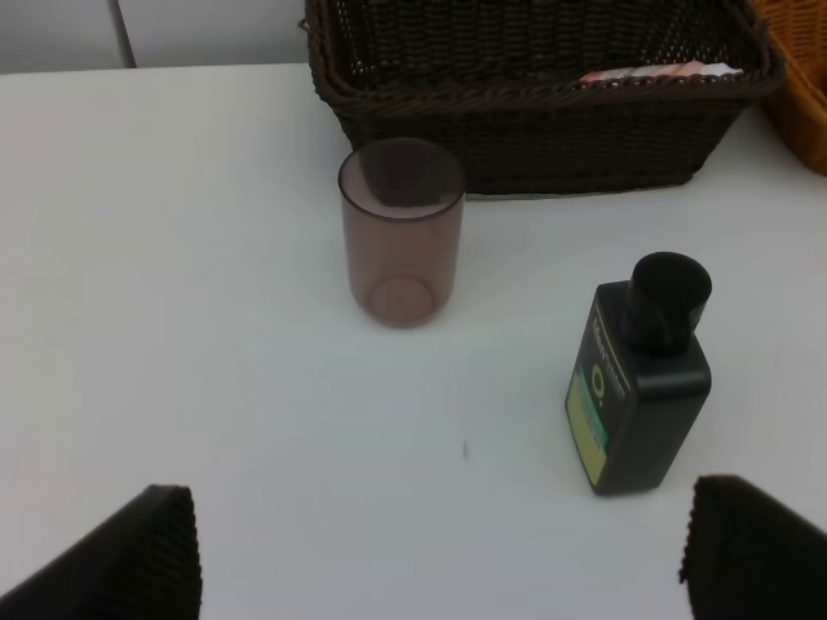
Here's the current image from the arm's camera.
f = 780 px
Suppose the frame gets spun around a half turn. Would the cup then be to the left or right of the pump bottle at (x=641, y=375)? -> right
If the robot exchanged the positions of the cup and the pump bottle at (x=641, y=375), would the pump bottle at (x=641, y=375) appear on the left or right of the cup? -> left
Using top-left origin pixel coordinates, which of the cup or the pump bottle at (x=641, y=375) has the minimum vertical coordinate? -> the cup
